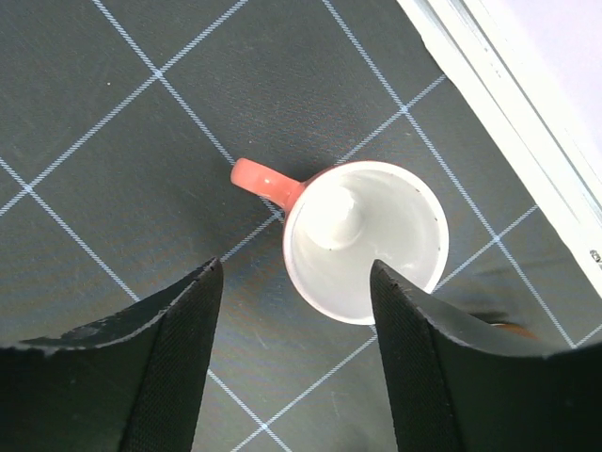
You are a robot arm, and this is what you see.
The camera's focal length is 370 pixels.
how far left or right do the fingers have to go to be in line with the pale pink mug at (x=360, y=212)
(in centimeters)

3.9 cm right

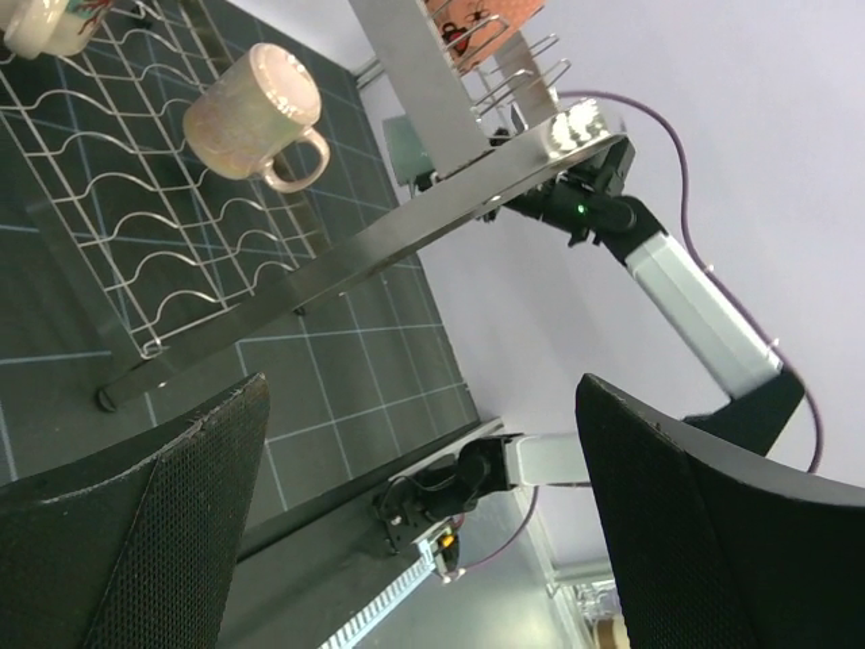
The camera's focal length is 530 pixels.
how far left or right do the fingers have to go to be in line with the dish rack at (x=179, y=242)
(in centimeters)

22.7 cm left

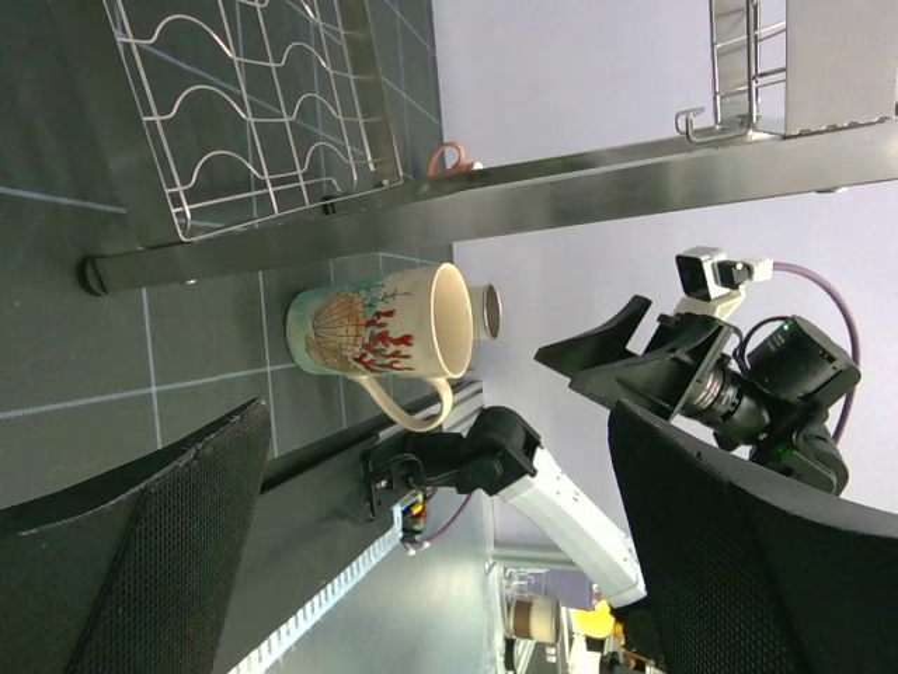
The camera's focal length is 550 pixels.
how far left or right do the fingers have to go to be in line with the dish rack at (x=257, y=94)
(in centimeters)

15.0 cm left

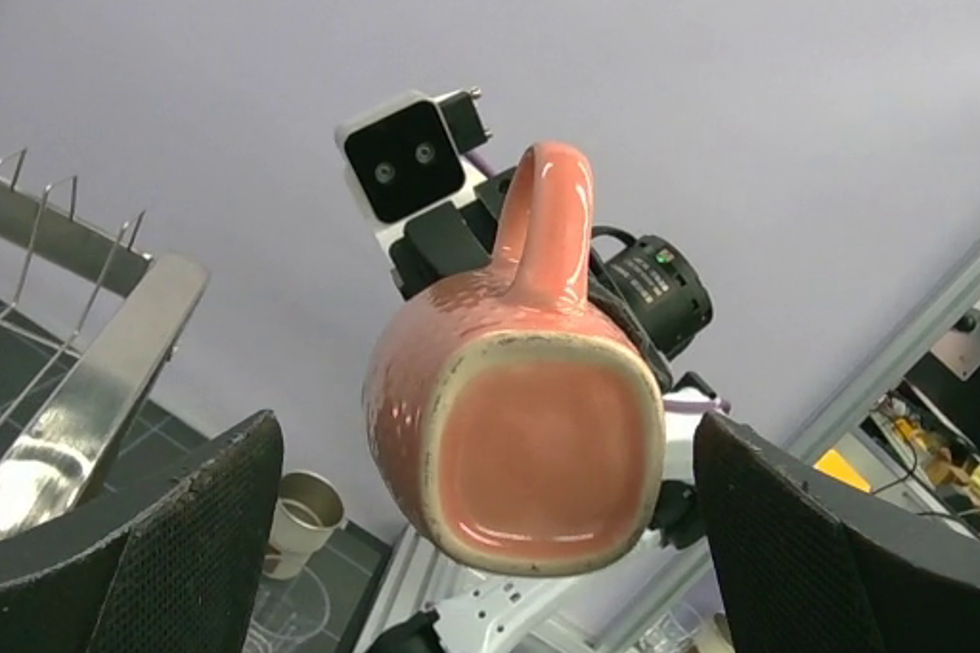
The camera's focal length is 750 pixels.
how far left or right do the fingers have to go to be in line with the brownish-pink handled ceramic mug at (x=515, y=406)
(in centimeters)

0.5 cm right

